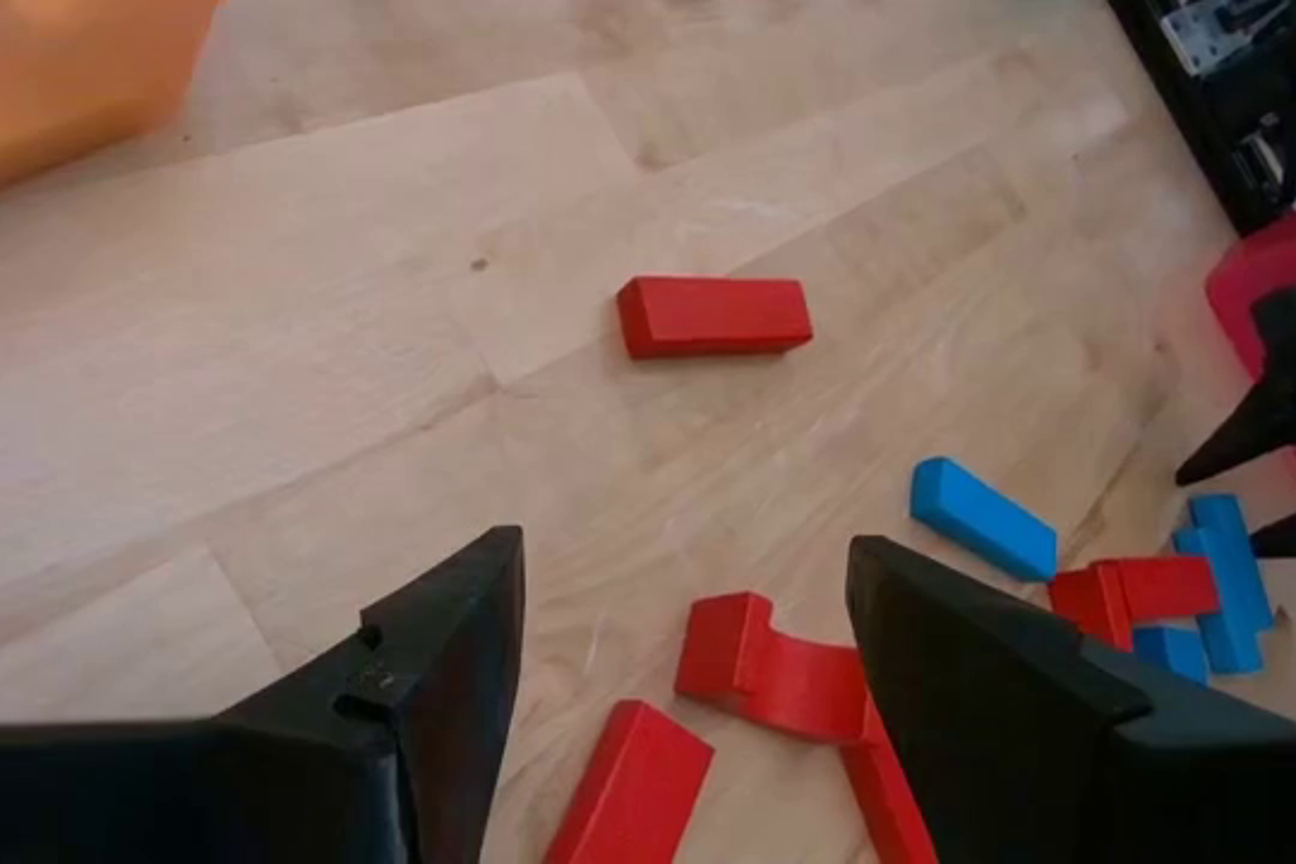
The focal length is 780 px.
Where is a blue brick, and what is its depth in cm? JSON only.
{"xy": [1167, 646], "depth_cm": 34.0}
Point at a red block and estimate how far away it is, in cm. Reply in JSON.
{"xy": [692, 315], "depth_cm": 26.9}
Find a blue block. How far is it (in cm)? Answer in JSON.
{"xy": [958, 505], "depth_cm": 31.6}
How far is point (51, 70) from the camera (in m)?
0.162
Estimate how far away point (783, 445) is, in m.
0.295
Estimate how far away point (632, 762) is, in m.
0.214
